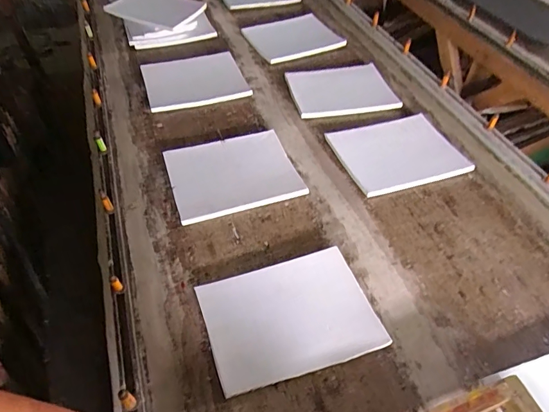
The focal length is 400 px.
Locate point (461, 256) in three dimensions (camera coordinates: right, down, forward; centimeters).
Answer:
(34.9, 9.3, 74.8)

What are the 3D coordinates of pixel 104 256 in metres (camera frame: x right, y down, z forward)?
(-0.297, 0.089, 0.703)

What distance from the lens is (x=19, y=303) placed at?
4.168 feet

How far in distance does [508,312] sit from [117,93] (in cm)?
98.9

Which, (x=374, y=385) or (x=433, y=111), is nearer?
(x=374, y=385)

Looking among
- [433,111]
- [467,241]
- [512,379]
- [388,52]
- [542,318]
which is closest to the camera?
[512,379]

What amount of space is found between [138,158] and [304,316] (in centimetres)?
52.2

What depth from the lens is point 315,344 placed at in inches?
24.67

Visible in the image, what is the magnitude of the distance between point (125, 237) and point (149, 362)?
0.853 feet

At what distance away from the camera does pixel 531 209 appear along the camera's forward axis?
81.1 cm

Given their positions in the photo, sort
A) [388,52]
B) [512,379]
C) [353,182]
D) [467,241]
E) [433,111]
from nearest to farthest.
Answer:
[512,379]
[467,241]
[353,182]
[433,111]
[388,52]

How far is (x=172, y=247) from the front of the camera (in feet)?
2.494

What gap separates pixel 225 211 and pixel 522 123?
1.286 meters

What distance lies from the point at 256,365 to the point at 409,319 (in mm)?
266

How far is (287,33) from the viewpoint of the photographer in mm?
1257

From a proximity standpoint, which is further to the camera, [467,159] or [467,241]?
[467,159]

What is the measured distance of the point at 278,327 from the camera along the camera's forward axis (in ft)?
2.104

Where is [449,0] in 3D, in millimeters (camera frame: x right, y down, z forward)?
(614, -717, 1408)

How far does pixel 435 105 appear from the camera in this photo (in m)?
1.027

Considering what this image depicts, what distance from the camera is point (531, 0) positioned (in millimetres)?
1552

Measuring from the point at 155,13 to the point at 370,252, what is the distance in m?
0.928

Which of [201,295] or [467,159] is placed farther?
[467,159]

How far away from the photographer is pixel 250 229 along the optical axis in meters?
0.789
